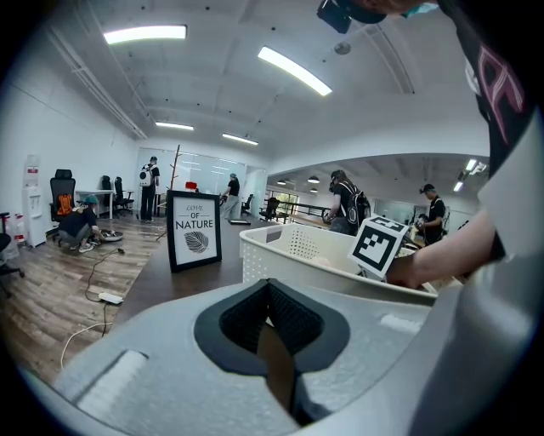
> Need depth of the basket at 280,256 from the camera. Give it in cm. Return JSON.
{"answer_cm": 15.7}
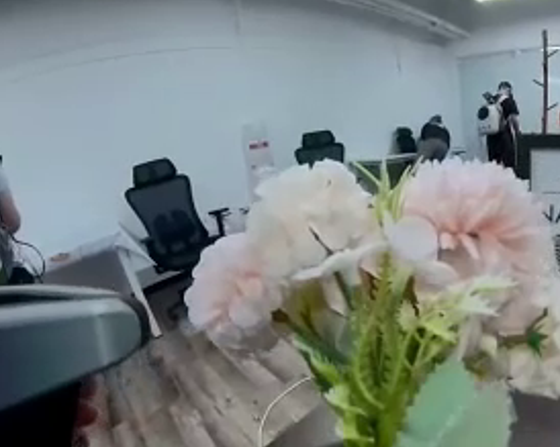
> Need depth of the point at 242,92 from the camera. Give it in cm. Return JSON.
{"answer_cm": 343.8}
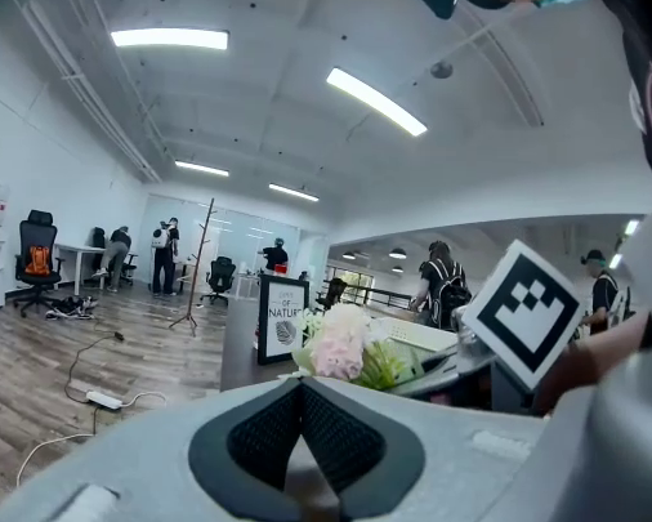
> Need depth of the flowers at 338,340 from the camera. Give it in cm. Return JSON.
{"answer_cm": 14.5}
